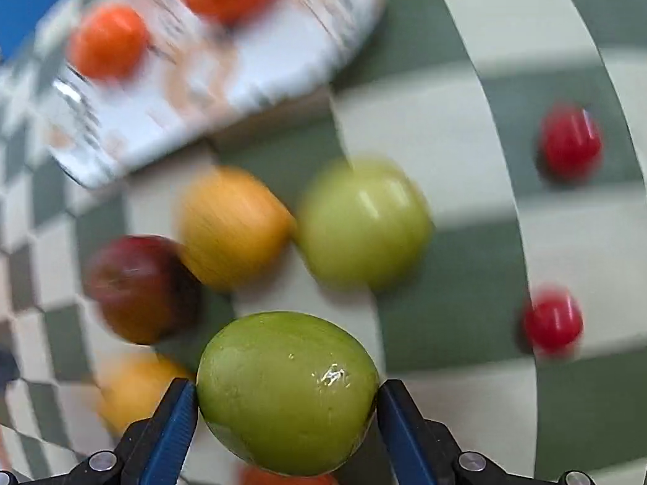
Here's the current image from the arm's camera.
1. A pointer held at the green fruit near (287, 388) should indicate the orange fruit near (108, 45). Which way in the image does it aim horizontally, left or right?
left
2. After a quarter turn to the left, which edge would the orange fruit near (108, 45) be closer to, the bottom or top?
bottom
